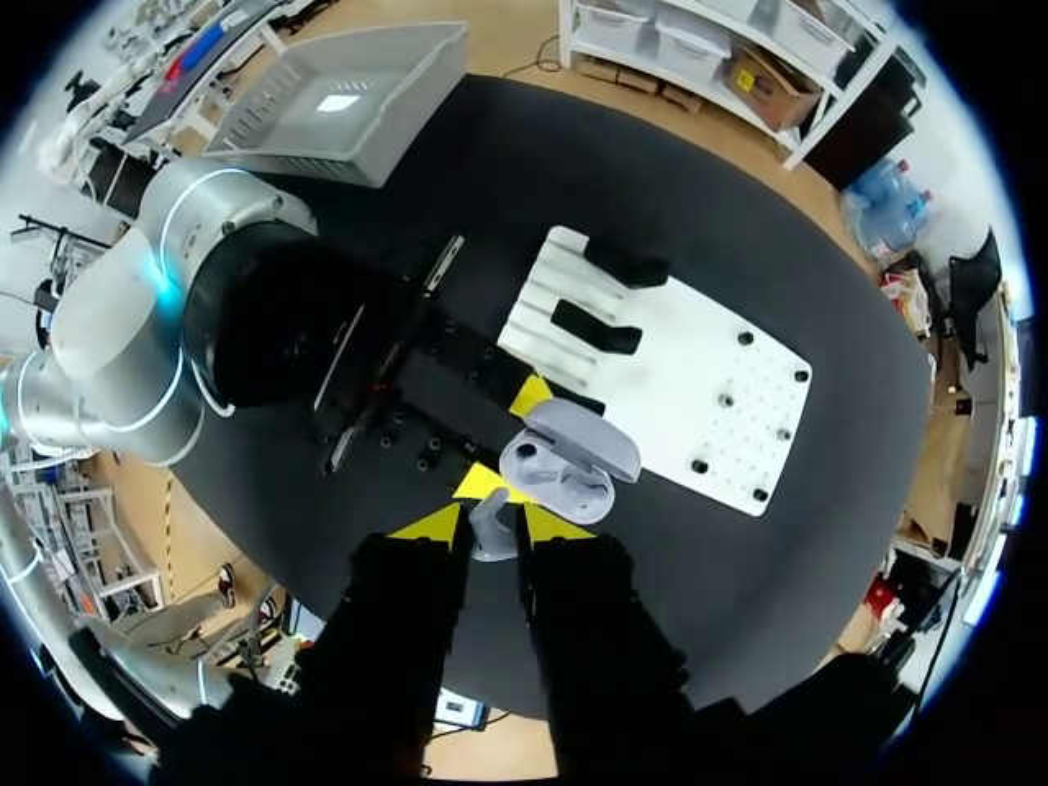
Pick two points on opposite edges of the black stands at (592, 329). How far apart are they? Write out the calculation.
Physical span ≈ 6.7 cm
Opposite edges: (552, 313), (637, 347)
Span in the image = √((637 - 552)² + (347 - 313)²) = 92 px
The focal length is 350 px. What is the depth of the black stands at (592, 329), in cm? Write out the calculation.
Depth = focal length × physical span / span in the image = 350 × 6.7 / 92 = 25.5 cm
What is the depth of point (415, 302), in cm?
14.4
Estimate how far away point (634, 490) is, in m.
0.267
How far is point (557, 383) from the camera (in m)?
0.259
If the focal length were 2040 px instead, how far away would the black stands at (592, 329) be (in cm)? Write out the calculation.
Depth = focal length × physical span / span in the image = 2040 × 6.7 / 92 = 148.6 cm
